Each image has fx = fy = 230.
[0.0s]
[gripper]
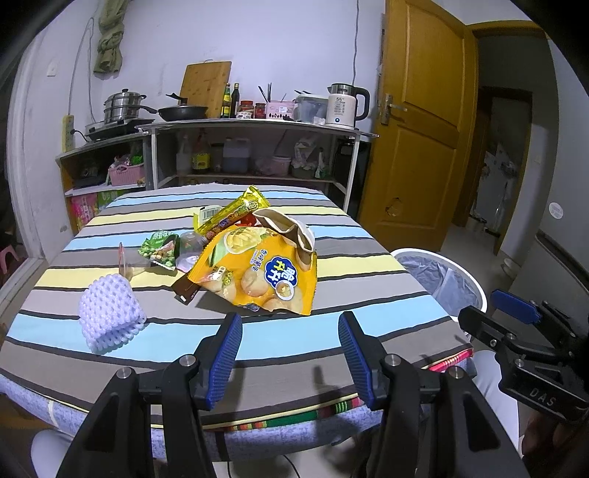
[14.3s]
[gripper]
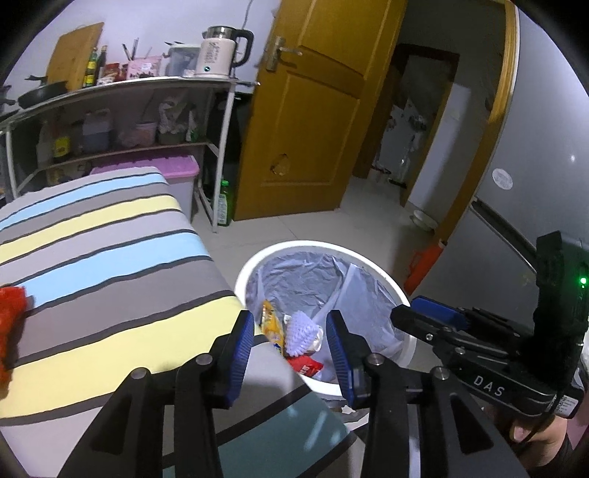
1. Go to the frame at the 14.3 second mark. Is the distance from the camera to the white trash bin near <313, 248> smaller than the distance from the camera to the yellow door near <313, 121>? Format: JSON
{"value": true}
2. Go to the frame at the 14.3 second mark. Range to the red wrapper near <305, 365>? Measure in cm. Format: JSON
{"value_cm": 32.5}
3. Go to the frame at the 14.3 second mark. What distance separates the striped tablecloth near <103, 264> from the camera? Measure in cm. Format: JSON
{"value_cm": 16.6}
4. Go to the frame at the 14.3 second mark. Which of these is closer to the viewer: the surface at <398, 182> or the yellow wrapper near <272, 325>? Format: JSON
{"value": "yellow wrapper near <272, 325>"}
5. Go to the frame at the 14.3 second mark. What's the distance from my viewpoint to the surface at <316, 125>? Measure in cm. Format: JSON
{"value_cm": 105.9}
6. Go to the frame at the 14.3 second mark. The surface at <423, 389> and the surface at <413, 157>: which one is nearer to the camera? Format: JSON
{"value": "surface at <423, 389>"}
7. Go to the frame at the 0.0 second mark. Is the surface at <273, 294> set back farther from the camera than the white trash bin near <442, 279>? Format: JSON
{"value": false}
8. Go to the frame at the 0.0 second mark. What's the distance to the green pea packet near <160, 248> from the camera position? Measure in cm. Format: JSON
{"value_cm": 24.2}
